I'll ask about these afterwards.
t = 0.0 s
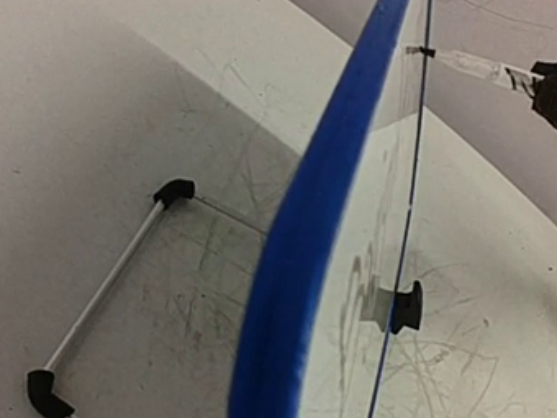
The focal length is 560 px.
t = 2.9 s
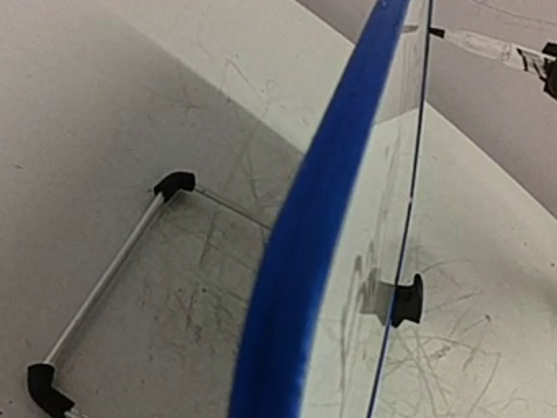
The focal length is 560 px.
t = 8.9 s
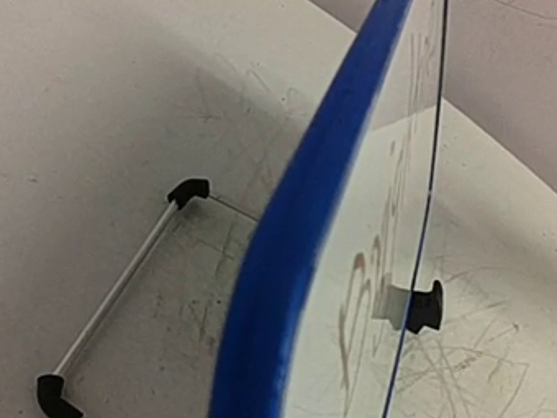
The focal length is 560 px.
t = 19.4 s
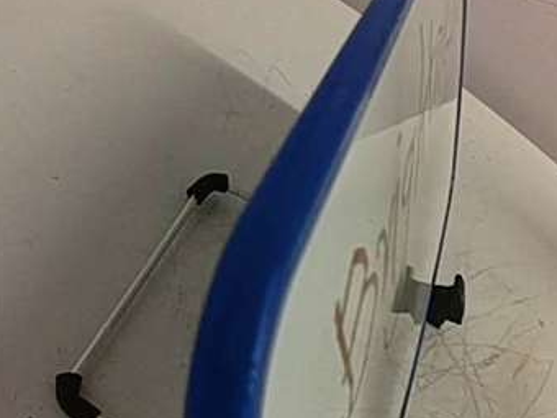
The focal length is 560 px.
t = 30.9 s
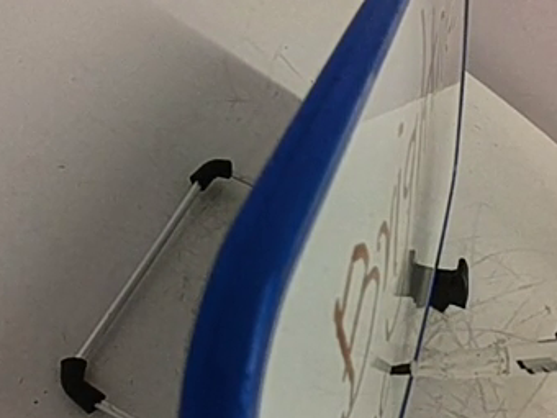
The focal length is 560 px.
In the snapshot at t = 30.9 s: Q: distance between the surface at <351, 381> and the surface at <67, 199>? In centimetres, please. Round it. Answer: approx. 23 cm
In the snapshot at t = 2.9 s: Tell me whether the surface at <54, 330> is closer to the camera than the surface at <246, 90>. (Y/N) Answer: Y
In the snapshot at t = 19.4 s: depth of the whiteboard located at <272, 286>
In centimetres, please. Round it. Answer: approx. 4 cm
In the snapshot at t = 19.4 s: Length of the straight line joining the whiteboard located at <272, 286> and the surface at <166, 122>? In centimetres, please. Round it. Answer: approx. 31 cm
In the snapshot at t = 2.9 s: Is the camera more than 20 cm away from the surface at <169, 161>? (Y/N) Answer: Y
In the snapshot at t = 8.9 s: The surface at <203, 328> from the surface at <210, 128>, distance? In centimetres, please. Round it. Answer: approx. 15 cm
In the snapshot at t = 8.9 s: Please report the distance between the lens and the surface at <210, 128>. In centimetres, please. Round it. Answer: approx. 37 cm
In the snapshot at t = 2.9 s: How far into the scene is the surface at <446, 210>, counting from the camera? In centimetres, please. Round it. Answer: approx. 45 cm
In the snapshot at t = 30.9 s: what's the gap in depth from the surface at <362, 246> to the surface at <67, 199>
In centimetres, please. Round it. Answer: approx. 20 cm
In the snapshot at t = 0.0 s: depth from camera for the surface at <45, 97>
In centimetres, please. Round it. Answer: approx. 31 cm
